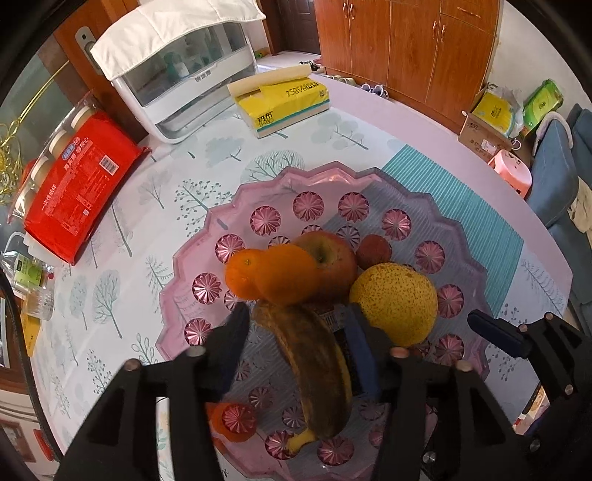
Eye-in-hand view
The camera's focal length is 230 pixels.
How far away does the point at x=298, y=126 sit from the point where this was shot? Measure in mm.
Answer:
328 mm
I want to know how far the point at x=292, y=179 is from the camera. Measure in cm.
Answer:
20.3 cm
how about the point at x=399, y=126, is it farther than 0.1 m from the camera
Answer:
yes
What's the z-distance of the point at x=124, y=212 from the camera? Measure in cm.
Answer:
32.9 cm
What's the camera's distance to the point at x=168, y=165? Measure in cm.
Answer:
35.0 cm
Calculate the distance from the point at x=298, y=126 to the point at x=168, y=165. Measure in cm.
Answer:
24.1 cm
